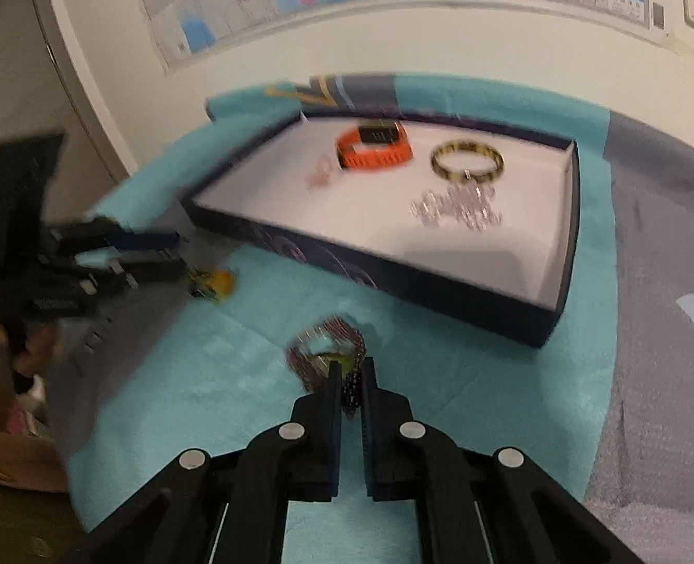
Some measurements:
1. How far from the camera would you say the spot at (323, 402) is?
~9.1 cm
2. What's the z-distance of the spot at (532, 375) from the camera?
~12.3 cm
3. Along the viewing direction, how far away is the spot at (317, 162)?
~28.8 cm
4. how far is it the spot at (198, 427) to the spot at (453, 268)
~16.5 cm
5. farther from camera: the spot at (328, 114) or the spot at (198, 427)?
the spot at (328, 114)
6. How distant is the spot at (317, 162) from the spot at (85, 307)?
~23.3 cm
